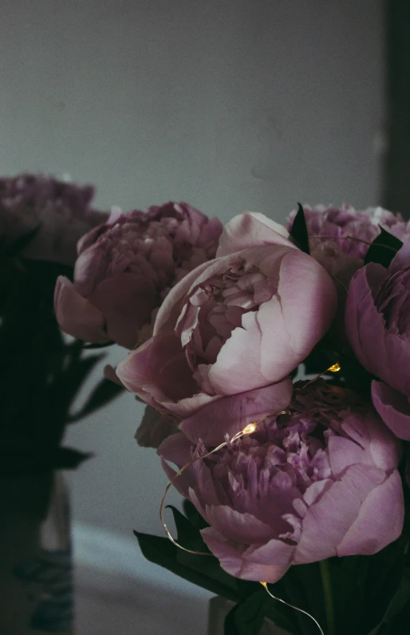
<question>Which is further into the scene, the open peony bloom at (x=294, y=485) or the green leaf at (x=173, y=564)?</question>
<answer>green leaf</answer>
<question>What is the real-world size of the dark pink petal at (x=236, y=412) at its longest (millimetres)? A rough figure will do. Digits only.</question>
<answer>62</answer>
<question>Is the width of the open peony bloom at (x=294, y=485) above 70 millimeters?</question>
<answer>Yes</answer>
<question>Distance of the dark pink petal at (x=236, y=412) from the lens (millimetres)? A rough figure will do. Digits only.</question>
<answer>495</answer>
